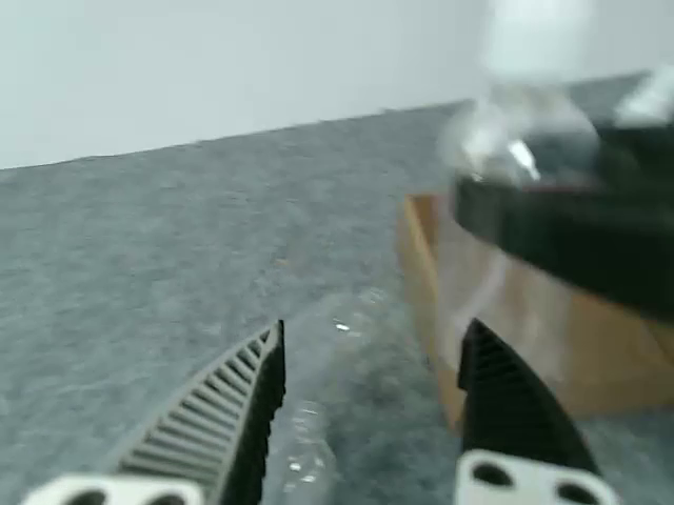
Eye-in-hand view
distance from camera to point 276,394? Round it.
5in
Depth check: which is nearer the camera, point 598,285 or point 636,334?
Point 598,285
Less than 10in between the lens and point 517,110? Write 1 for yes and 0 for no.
1
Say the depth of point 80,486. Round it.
3in
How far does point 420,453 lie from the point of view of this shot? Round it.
9in
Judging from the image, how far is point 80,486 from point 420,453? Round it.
8in
